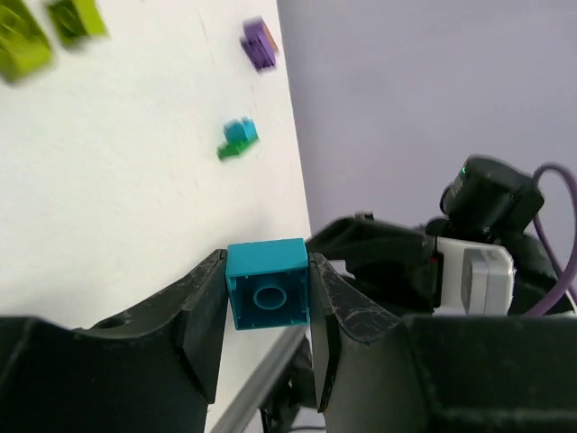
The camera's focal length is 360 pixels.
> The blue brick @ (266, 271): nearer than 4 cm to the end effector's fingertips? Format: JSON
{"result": true}
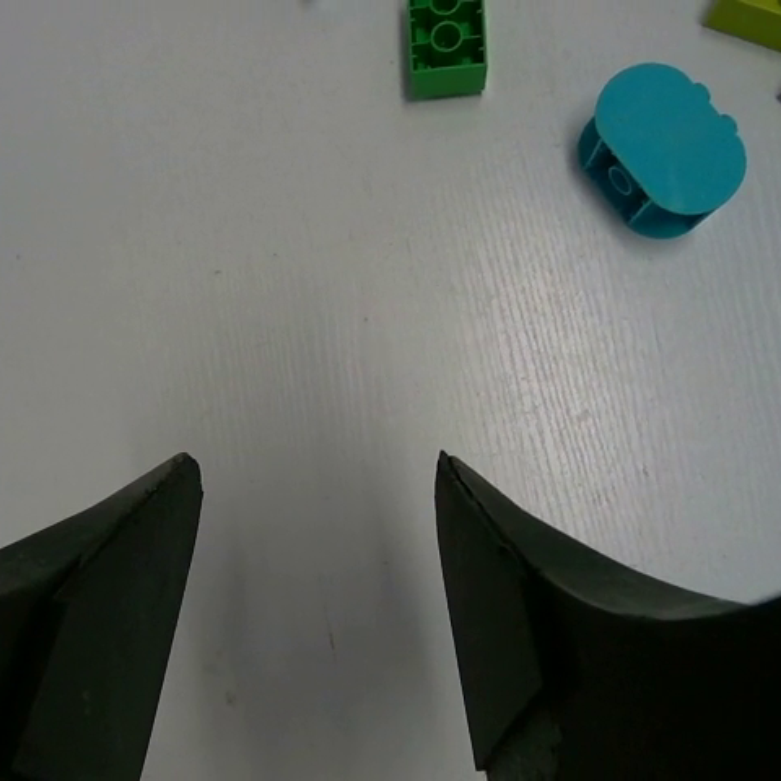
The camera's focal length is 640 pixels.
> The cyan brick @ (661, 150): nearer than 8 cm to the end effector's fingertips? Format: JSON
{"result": false}
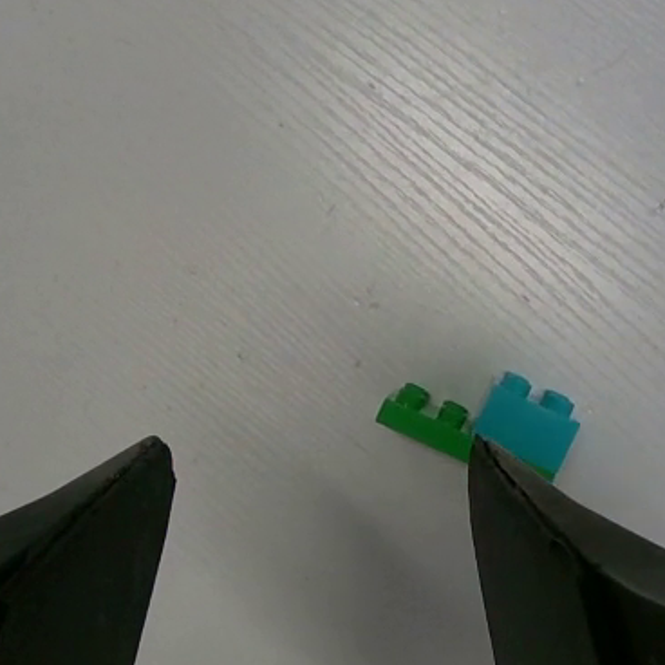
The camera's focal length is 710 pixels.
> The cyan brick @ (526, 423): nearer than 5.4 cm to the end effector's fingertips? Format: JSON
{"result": false}
